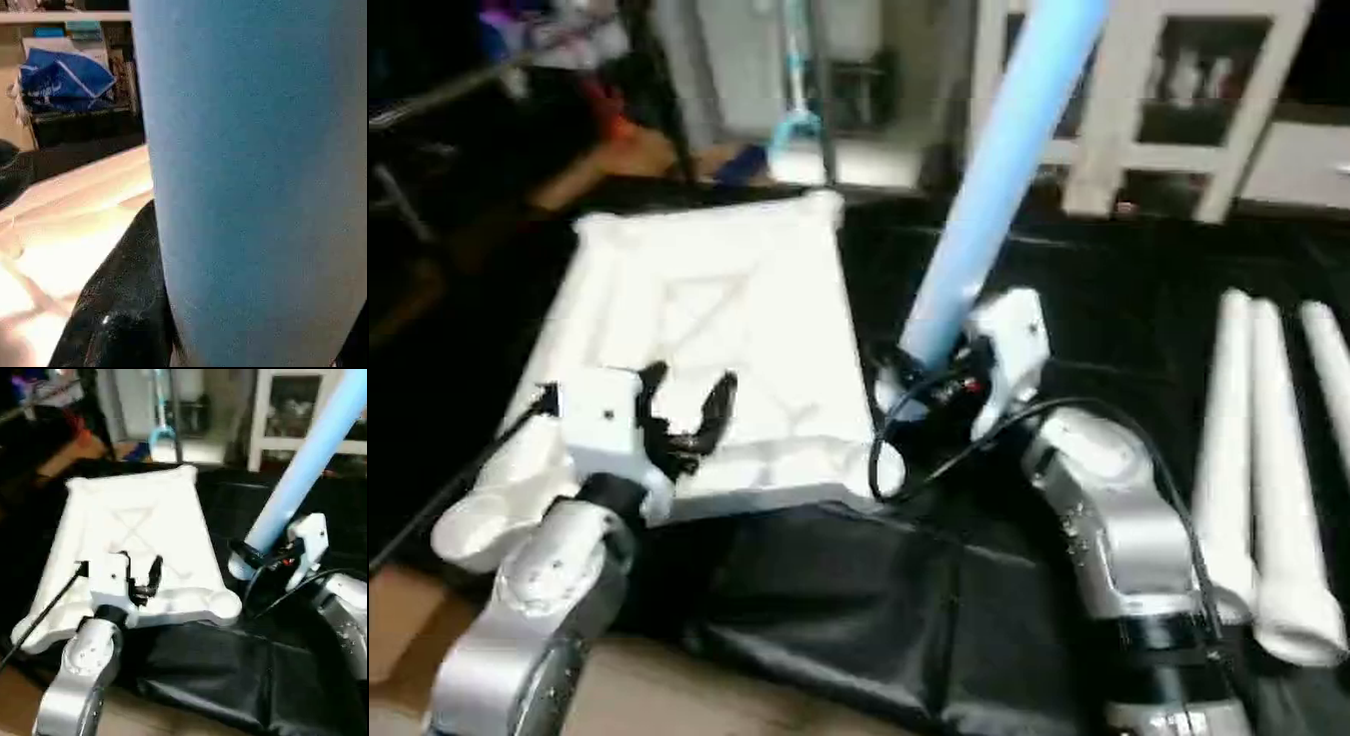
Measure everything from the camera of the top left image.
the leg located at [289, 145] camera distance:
0.042 m.
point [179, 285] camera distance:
0.066 m.
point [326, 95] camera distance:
0.038 m.
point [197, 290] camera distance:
0.063 m.
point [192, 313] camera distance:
0.068 m.
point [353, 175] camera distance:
0.044 m.
